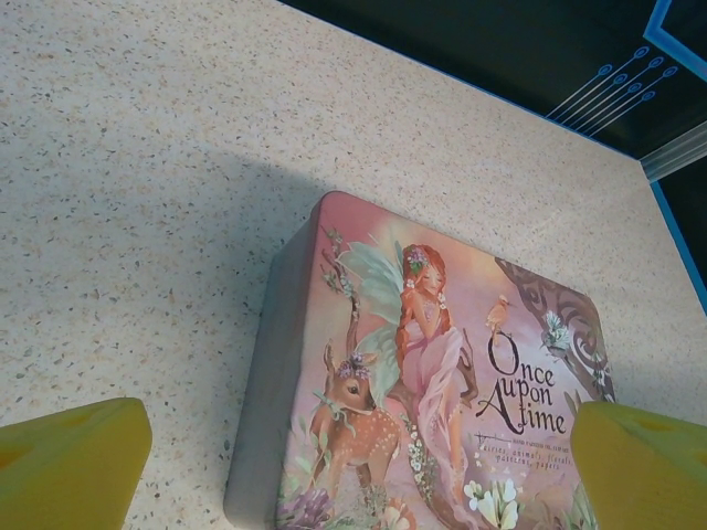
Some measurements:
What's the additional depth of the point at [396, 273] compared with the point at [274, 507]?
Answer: about 0.079 m
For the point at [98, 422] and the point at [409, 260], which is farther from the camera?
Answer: the point at [409, 260]
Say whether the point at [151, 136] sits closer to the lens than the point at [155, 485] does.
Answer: nope
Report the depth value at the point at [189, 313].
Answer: about 0.264 m
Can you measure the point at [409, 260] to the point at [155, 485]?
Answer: about 0.182 m
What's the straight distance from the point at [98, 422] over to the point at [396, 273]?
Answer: about 0.183 m
